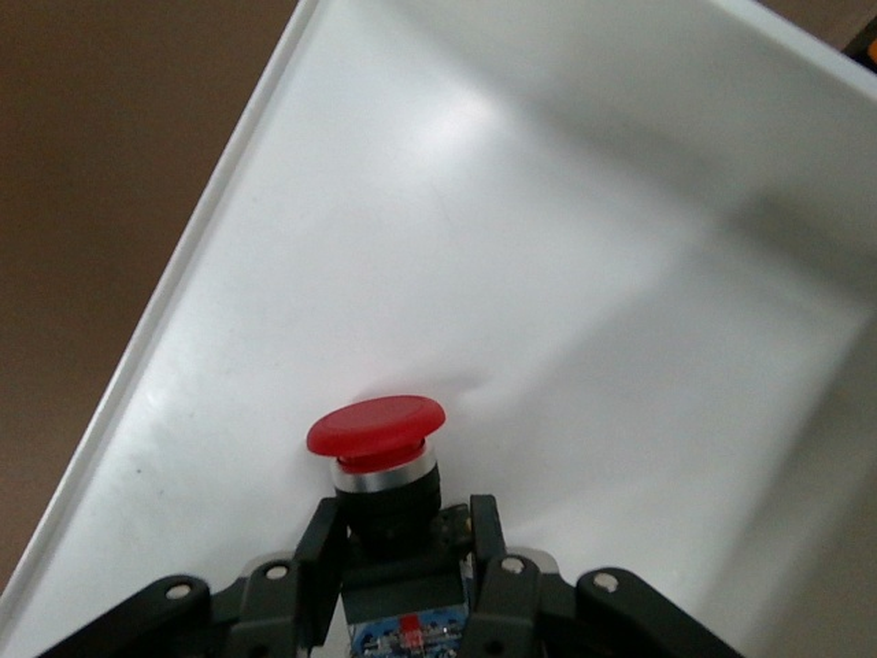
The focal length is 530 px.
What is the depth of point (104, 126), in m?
0.297
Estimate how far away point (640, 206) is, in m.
0.169
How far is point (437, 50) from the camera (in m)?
0.160
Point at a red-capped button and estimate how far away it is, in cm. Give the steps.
Position in the image: (373, 435)
Endpoints: (309, 448), (443, 421)
Span in the image = sqrt((443 - 309)^2 + (448 - 421)^2) = 137 px
True span ≈ 3.8 cm
Distance from the camera = focal length * true span / span in the image = 530 * 3.8 / 137 = 14.7 cm
